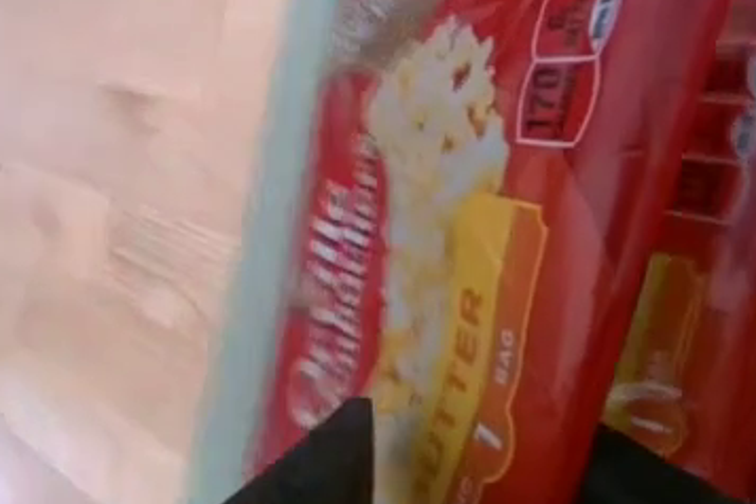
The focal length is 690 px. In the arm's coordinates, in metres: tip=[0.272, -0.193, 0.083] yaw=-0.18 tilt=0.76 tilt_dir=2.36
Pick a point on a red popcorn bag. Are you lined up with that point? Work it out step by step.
Red popcorn bag: at (483, 263)
Where the gripper would land if it went straight down: (444, 424)
Gap right in the picture ~ 0.013 m
Gap up in the picture ~ 0.024 m
Picture right, in the arm's axes = (cos(yaw), sin(yaw)) = (cos(-0.18), sin(-0.18)) = (0.984, -0.179)
Picture up, in the arm's axes = (-sin(yaw), cos(yaw)) = (0.179, 0.984)
Move = gap right * picture right + gap up * picture up = 0.013 * (0.984, -0.179) + 0.024 * (0.179, 0.984) = (0.017, 0.021) m
New position = tip + move = (0.272, -0.193) + (0.017, 0.021) = (0.289, -0.172) m
Distance to move = sqrt(0.017**2 + 0.021**2) = 0.027 m
Lined up (within 0.02 m)? 0.027 >= 0.02, so no
